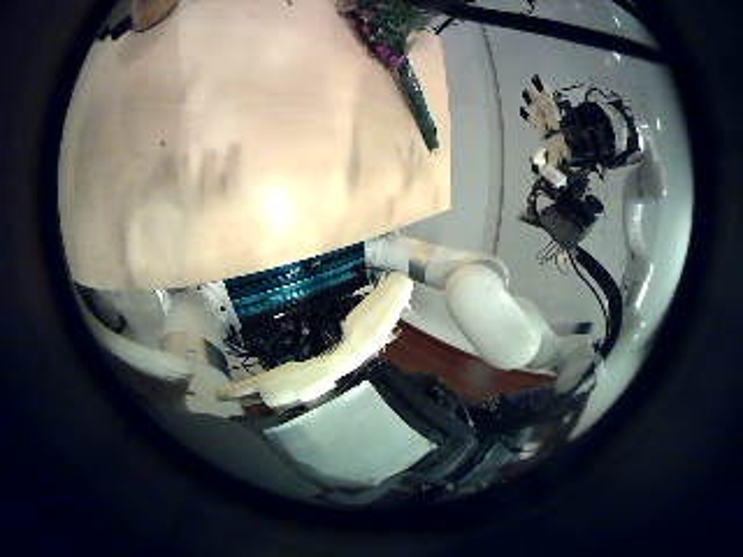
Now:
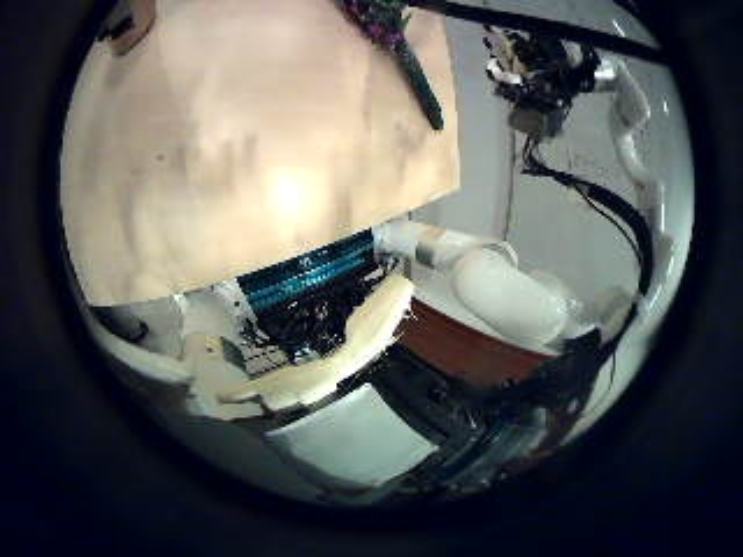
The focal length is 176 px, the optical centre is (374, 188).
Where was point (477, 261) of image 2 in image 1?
[469, 276]
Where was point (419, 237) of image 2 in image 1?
[412, 252]
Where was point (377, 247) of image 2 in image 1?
[369, 261]
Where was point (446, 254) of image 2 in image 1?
[439, 268]
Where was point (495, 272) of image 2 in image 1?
[485, 289]
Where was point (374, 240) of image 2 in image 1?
[366, 254]
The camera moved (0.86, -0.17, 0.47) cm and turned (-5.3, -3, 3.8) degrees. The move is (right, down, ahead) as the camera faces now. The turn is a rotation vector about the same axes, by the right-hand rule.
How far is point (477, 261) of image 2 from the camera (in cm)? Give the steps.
In image 1: (469, 276)
Lens distortion: too large to triangulate
Estimated depth ≈ 23.9 cm
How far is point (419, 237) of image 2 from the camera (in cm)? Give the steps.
In image 1: (412, 252)
Lens distortion: small
Without the rotation = (412, 252) rotated by (5.3, 3, -3.8) degrees = (424, 232)
Parallax in x = 424 - 419 = 5 px, too small to triangulate
Estimated depth ≈ 35.6 cm
